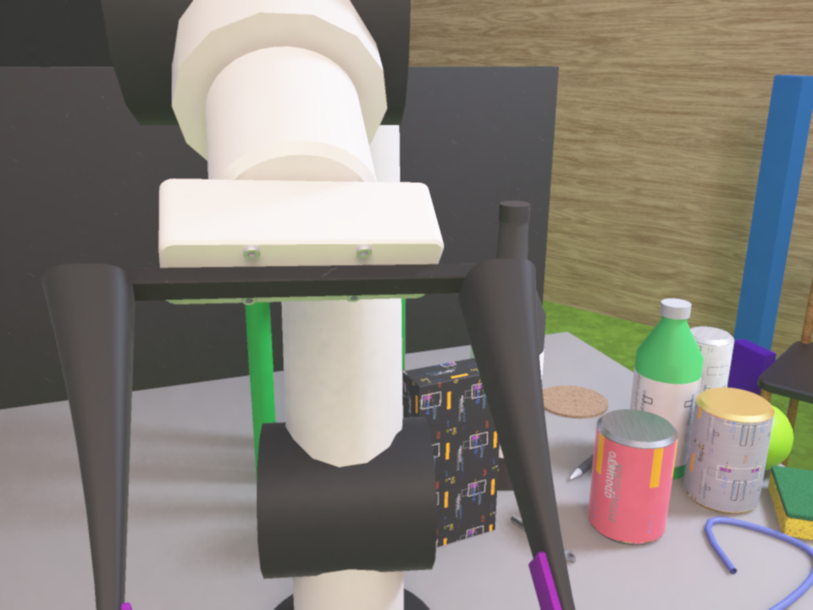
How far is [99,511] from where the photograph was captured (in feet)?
0.58

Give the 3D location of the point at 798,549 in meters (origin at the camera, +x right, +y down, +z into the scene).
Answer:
(0.370, 0.231, 0.720)

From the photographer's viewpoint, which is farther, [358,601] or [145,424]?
[145,424]

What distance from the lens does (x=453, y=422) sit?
0.68 metres

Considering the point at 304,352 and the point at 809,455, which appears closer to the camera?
the point at 304,352

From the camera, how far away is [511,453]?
213mm

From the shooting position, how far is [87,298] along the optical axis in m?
0.20

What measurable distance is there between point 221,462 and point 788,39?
3.16 metres

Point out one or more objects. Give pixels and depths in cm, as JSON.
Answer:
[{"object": "can", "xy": [728, 450], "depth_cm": 74.9}, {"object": "box", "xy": [457, 446], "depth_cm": 69.2}]

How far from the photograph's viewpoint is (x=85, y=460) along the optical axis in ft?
0.60

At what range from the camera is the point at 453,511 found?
71.3 cm

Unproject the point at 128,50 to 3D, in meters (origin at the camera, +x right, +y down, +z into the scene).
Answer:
(-0.104, -0.095, 0.284)

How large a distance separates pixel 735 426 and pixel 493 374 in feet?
1.97

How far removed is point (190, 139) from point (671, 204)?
11.879 feet

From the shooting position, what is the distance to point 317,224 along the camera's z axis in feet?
0.76

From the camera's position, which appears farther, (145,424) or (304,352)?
(145,424)

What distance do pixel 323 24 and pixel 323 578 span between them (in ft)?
1.21

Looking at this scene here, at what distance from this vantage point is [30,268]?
1040mm
